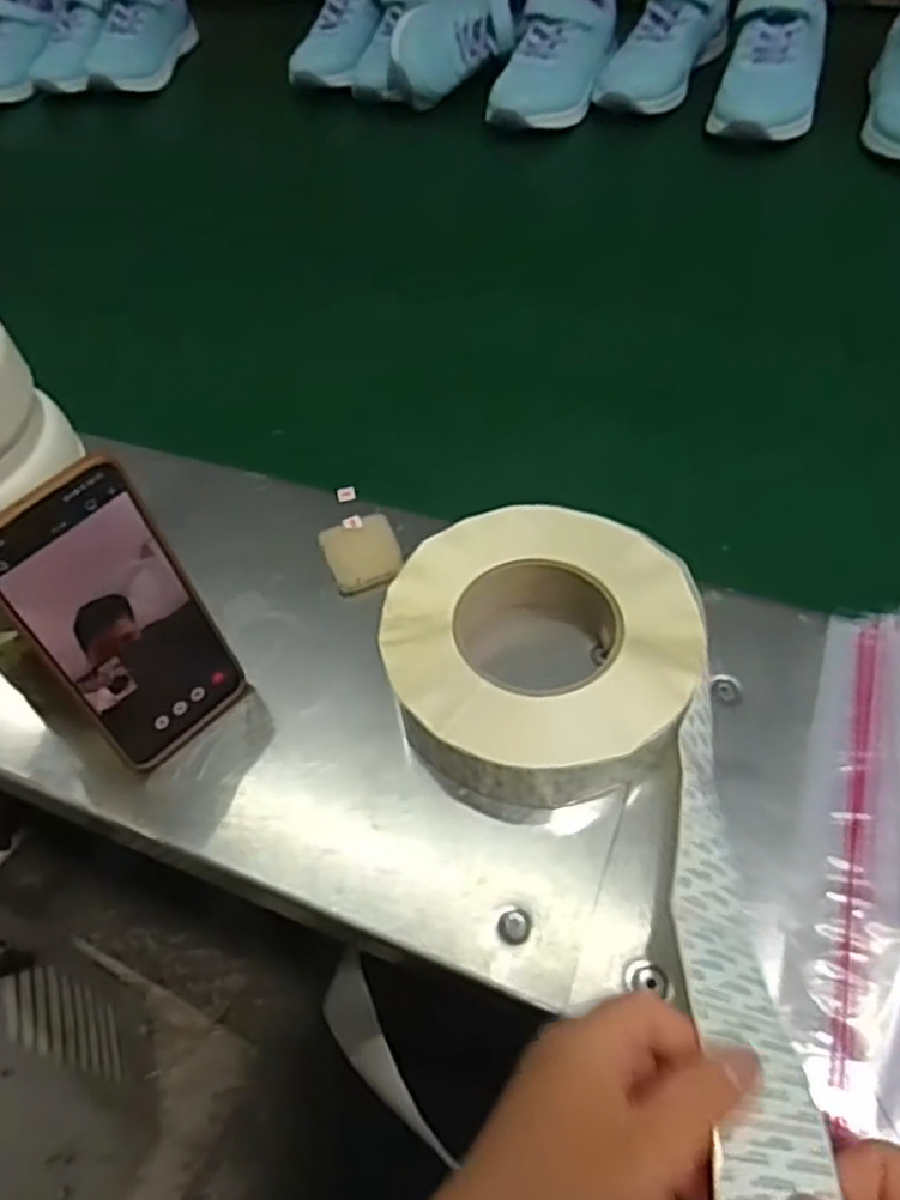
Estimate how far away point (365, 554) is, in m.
0.51
